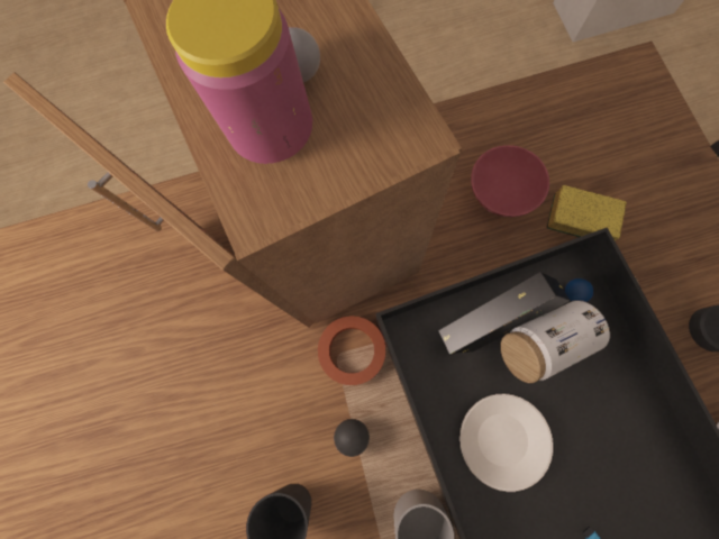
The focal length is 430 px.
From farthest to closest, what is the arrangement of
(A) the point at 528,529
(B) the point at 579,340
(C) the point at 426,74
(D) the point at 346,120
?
(C) the point at 426,74 → (A) the point at 528,529 → (B) the point at 579,340 → (D) the point at 346,120

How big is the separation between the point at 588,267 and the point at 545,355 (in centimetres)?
24.5

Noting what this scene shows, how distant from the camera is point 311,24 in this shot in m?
0.399

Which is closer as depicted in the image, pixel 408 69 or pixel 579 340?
pixel 408 69

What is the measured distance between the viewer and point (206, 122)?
379 mm

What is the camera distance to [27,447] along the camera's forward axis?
732mm

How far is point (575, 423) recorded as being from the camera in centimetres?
69.4

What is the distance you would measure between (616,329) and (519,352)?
0.756ft

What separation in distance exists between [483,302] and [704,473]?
1.374 ft

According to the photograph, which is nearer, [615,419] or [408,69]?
[408,69]

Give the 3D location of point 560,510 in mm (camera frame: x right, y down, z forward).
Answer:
(310, 372, 665)

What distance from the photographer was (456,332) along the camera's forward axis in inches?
25.52

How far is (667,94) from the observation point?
32.69 inches

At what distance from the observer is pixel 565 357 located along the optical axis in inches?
23.87

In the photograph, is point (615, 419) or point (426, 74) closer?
point (615, 419)

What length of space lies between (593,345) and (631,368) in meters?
0.145

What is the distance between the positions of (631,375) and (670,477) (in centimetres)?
15.8

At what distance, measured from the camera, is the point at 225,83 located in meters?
0.265

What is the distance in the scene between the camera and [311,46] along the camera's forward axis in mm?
352

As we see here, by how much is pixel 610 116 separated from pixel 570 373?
49.8 cm

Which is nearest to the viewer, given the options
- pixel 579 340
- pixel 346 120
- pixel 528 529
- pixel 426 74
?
pixel 346 120

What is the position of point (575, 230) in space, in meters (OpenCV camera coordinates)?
(0.377, -0.068, 0.750)

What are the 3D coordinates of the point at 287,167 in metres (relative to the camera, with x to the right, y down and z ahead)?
(-0.061, -0.086, 0.365)
